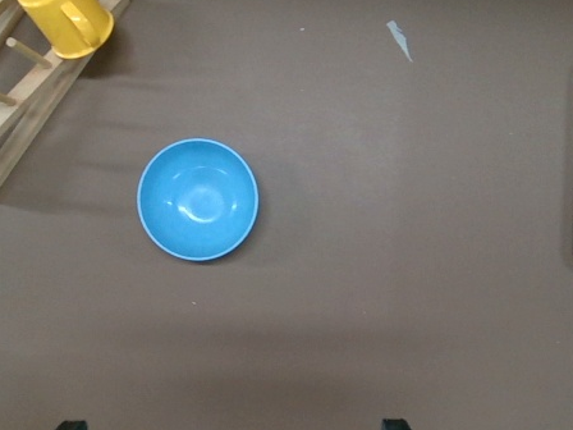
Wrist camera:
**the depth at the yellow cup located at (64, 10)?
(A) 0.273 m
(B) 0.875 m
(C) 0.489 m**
(C) 0.489 m

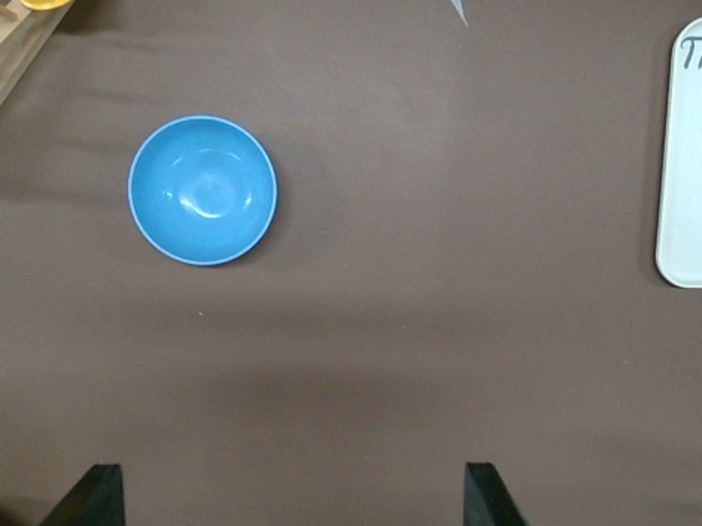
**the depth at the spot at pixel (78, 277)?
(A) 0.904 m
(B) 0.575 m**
(B) 0.575 m

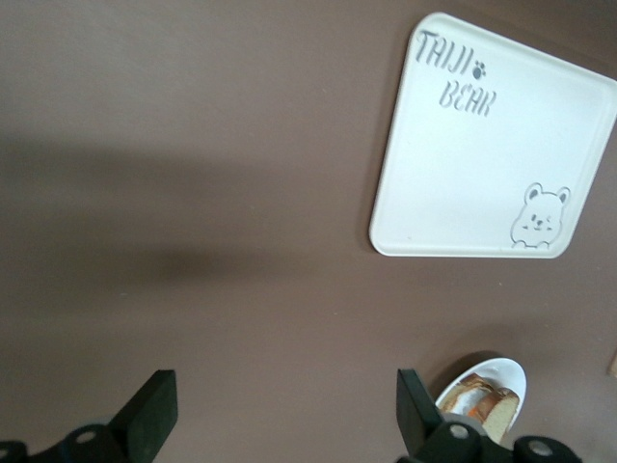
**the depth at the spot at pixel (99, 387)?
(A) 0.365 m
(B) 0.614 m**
(A) 0.365 m

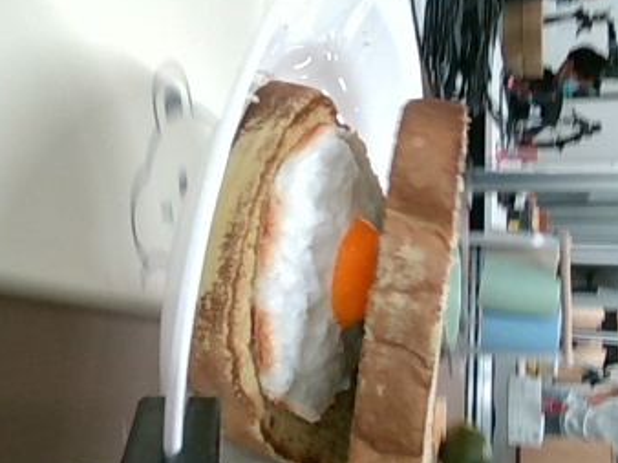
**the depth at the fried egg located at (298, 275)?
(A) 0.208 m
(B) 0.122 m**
(A) 0.208 m

